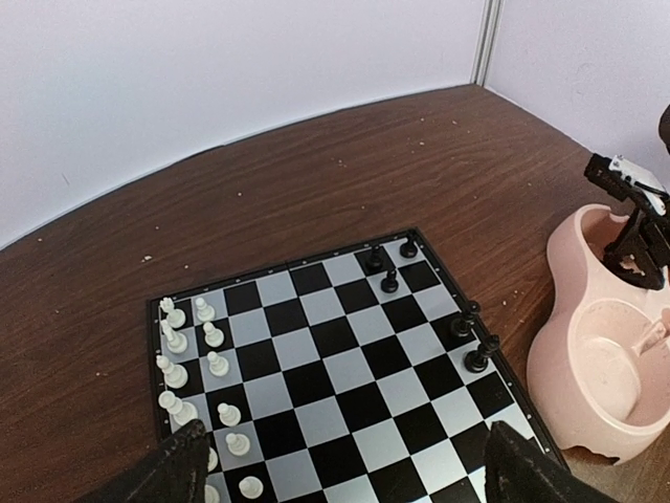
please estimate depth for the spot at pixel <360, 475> Roughly 0.210 m.
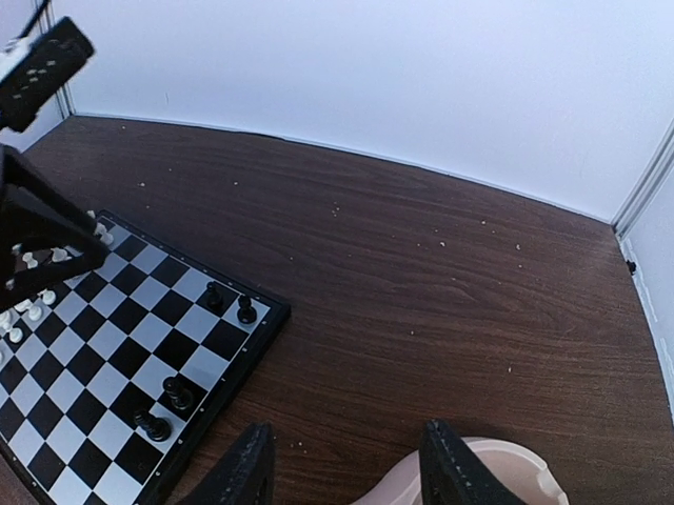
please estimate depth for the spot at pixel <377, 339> Roughly 0.326 m.
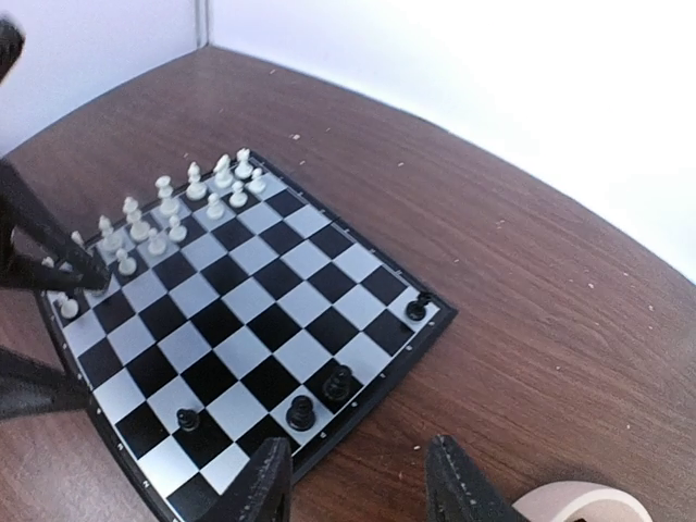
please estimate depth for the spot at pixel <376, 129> Roughly 0.497 m.
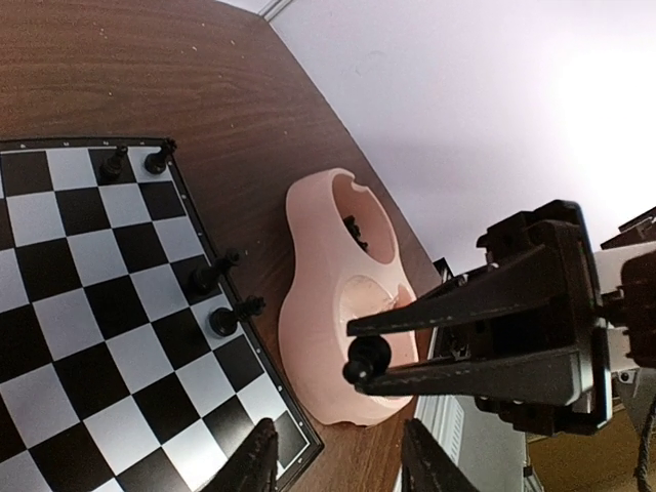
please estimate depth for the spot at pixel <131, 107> Roughly 0.249 m.
